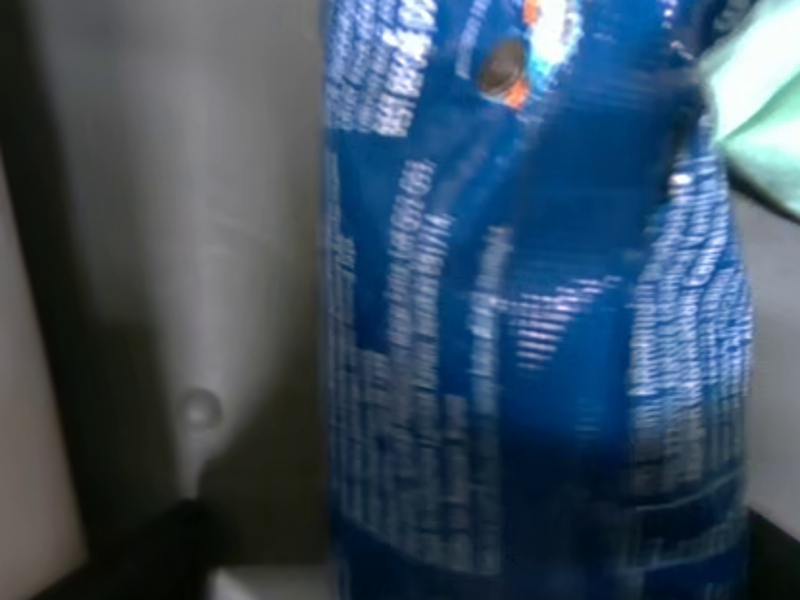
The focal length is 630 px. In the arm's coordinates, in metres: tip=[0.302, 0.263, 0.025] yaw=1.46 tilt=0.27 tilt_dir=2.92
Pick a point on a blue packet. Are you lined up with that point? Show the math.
Blue packet: pixel (539, 300)
Where the gripper would land: (448, 532)
Error right in the picture ≈ 0.009 m
Error up in the picture ≈ 0.040 m
Picture right, in the arm's axes = (cos(yaw), sin(yaw)) = (cos(1.46), sin(1.46)) = (0.111, 0.994)
Picture up, in the arm's axes = (-sin(yaw), cos(yaw)) = (-0.994, 0.111)
Move = error right × picture right + error up × picture up = 0.009 × (0.111, 0.994) + 0.040 × (-0.994, 0.111) = (-0.039, 0.013) m
Goal = tip + move = (0.302, 0.263) + (-0.039, 0.013) = (0.263, 0.276) m
Length of the move = √((-0.039)² + 0.013²) = 0.041 m
Lined up (within 0.02 m)? 0.041 ≥ 0.02, so no
